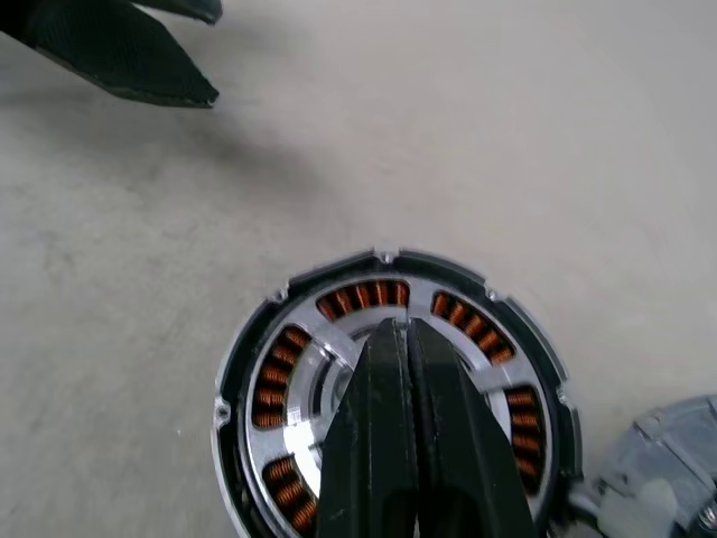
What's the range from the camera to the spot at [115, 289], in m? The depth is 0.122 m.
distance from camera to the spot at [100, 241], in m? About 0.130 m from the camera.
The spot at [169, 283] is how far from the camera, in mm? Around 126 mm.
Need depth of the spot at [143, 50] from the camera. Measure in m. 0.125 m, roughly.
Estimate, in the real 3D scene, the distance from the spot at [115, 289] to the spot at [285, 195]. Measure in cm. Around 5.8 cm.
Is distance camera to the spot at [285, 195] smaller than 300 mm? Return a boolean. true
